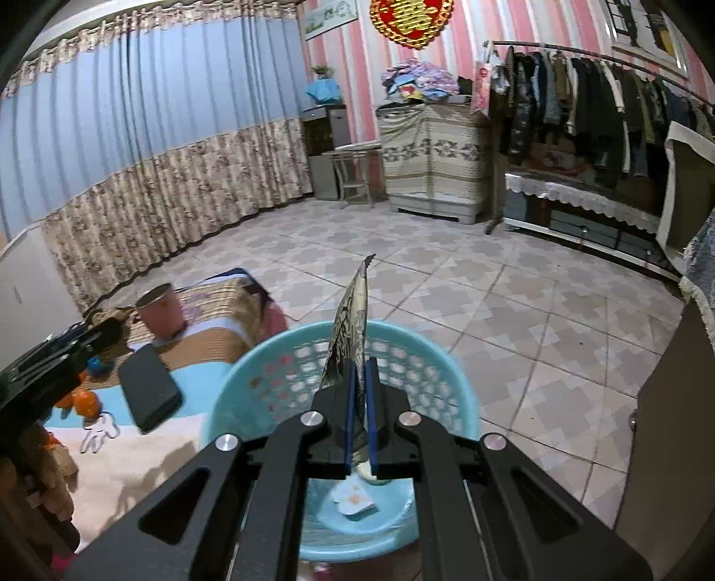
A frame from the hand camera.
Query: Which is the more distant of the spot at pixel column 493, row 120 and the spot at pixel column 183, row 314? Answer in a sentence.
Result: Comparing the spot at pixel column 183, row 314 and the spot at pixel column 493, row 120, the more distant object is the spot at pixel column 493, row 120.
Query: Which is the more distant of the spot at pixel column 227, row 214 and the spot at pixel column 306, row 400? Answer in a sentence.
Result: Comparing the spot at pixel column 306, row 400 and the spot at pixel column 227, row 214, the more distant object is the spot at pixel column 227, row 214.
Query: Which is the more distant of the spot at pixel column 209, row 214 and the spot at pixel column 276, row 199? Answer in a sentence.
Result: Comparing the spot at pixel column 276, row 199 and the spot at pixel column 209, row 214, the more distant object is the spot at pixel column 276, row 199.
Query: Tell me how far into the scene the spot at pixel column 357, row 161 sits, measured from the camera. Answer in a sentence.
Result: Measured from the camera, the spot at pixel column 357, row 161 is 243 centimeters away.
